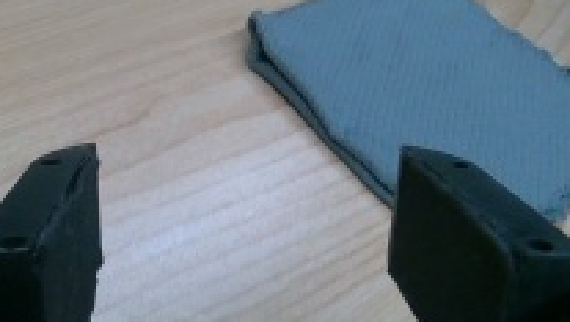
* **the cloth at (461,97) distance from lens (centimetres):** 24
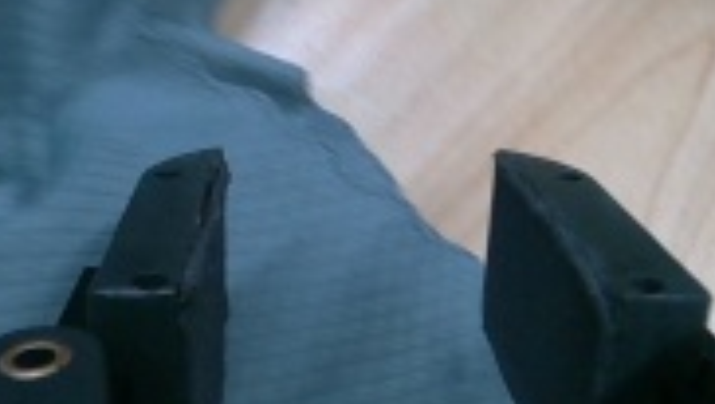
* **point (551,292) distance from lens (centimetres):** 8
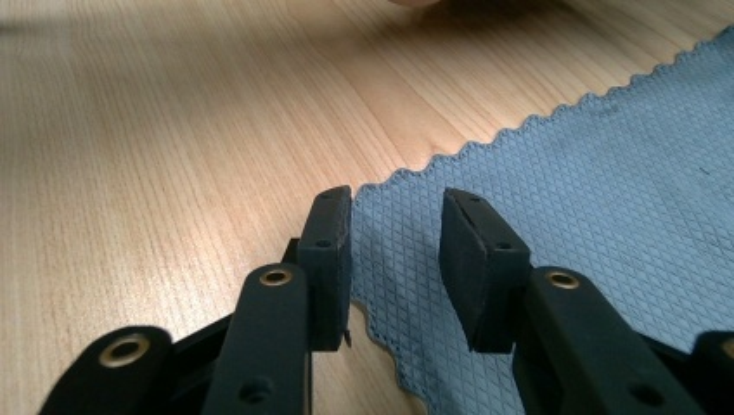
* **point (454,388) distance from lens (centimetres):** 9
